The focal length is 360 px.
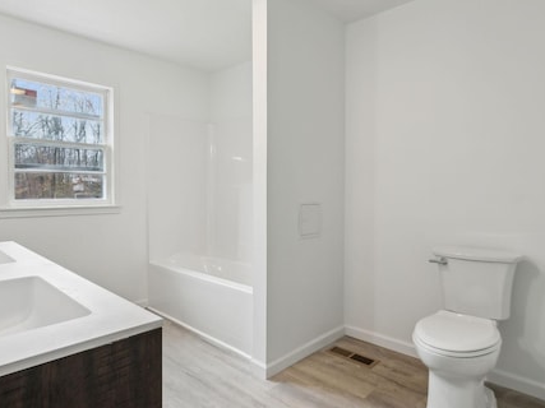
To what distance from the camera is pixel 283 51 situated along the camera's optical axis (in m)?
2.34

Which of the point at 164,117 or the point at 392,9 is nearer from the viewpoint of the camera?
the point at 392,9

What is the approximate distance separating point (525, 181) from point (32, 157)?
3.40 metres

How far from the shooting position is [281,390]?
217 centimetres

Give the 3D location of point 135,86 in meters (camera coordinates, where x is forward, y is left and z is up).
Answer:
(3.26, 1.30, 1.12)

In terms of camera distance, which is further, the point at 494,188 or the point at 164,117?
the point at 164,117

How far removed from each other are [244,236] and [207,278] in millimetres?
908

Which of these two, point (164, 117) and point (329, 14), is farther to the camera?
point (164, 117)

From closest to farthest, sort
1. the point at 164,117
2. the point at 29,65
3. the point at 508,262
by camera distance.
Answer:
the point at 508,262 → the point at 29,65 → the point at 164,117

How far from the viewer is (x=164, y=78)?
11.5ft

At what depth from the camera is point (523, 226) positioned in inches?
89.7

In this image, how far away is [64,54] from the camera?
2.75 metres

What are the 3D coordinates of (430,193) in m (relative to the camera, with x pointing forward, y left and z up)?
(2.60, -1.06, 0.08)

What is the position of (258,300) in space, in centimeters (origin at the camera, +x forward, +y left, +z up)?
(233, 10, -61)

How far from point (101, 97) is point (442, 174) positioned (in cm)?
284

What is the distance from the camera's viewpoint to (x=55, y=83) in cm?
279

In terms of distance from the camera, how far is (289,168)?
2430mm

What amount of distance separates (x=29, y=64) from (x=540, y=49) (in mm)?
3401

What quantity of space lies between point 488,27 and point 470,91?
381mm

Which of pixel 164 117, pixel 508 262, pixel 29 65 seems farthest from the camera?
pixel 164 117

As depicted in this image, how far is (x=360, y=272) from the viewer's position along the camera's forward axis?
2.92 meters

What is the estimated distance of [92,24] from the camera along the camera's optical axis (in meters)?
2.62

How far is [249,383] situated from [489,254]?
1.59 meters
